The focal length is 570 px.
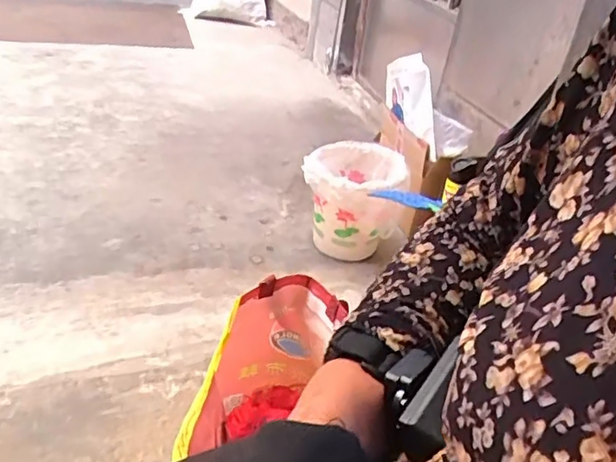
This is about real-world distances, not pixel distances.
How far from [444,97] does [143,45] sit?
148.9cm

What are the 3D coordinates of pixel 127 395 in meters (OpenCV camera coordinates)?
(-0.310, 0.284, 0.985)

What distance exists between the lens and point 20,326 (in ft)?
3.683

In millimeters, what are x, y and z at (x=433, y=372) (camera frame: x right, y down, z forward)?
(68, 77, 311)

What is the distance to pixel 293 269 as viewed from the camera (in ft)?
4.466

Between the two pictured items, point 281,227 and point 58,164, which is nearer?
point 281,227

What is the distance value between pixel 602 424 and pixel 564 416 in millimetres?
12

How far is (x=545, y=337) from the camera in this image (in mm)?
205

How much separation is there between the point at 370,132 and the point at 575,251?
1745mm

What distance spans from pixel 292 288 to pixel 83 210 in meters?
0.868

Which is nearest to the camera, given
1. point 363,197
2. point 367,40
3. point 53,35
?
point 363,197

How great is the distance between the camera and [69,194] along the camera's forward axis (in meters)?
1.529

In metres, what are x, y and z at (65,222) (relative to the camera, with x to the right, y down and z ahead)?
(-0.607, -0.022, 1.434)

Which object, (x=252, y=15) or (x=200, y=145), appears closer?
(x=200, y=145)

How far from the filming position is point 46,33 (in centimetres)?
244.3

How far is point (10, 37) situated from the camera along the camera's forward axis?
2243 mm

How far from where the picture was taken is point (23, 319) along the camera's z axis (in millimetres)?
1148

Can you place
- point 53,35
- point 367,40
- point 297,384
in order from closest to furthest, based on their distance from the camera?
point 297,384 < point 367,40 < point 53,35

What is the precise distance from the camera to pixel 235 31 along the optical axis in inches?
97.68

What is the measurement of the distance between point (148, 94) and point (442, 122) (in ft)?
3.675

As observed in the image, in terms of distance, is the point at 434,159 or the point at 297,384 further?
the point at 434,159

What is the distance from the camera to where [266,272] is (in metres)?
1.328

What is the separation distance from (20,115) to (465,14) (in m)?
1.389
